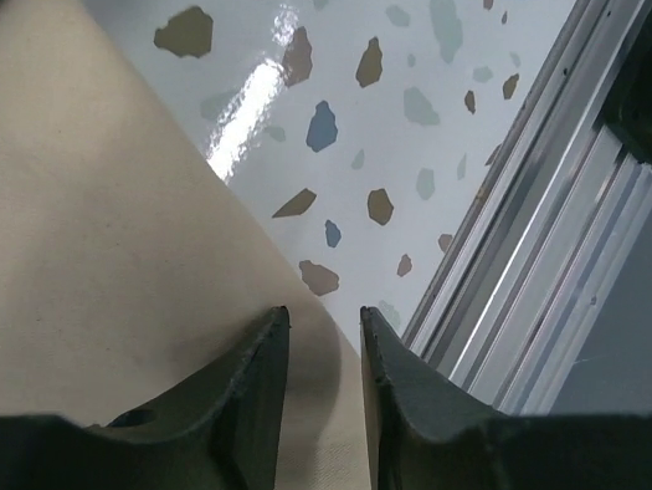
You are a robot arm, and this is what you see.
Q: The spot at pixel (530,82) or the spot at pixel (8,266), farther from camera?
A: The spot at pixel (530,82).
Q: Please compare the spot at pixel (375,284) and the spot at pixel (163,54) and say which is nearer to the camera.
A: The spot at pixel (163,54).
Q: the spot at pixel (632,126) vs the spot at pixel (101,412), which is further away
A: The spot at pixel (632,126).
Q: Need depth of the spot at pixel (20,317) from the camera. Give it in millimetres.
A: 140 millimetres.
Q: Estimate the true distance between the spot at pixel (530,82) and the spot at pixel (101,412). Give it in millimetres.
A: 225 millimetres.
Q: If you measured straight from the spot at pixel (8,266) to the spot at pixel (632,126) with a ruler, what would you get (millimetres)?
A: 287 millimetres.
